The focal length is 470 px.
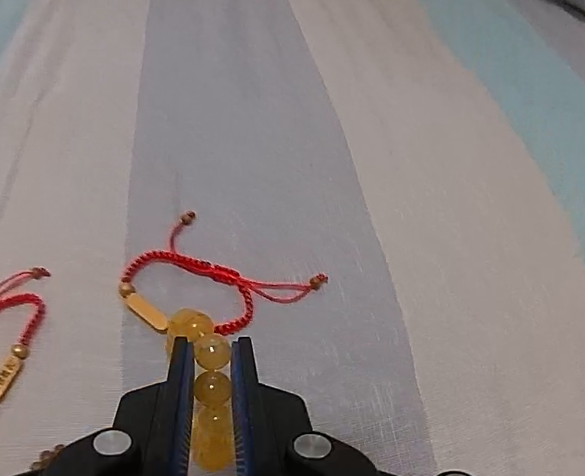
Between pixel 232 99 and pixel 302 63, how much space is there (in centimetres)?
7.6

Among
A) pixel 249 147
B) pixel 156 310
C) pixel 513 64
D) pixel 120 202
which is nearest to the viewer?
pixel 156 310

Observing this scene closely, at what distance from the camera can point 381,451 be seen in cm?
20.9

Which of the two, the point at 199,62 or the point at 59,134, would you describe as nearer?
the point at 59,134

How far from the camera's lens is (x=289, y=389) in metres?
0.22

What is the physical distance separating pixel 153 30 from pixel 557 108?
382mm

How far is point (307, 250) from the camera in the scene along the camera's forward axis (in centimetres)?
26.8

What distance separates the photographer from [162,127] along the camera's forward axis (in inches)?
12.56

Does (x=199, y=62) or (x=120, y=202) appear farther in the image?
(x=199, y=62)

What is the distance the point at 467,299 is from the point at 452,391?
0.182 ft

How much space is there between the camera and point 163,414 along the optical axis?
0.08 m

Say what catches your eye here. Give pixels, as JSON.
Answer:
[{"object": "yellow bead bracelet", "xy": [210, 390]}]

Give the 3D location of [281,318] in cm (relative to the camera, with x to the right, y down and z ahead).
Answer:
(-0.5, 4.2, 24.2)

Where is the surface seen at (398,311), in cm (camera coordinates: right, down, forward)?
(5.8, 3.9, 25.0)

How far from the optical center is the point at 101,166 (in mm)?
295

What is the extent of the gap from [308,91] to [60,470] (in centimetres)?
33.2

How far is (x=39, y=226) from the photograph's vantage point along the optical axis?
0.26 metres

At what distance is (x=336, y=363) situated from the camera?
23.2cm
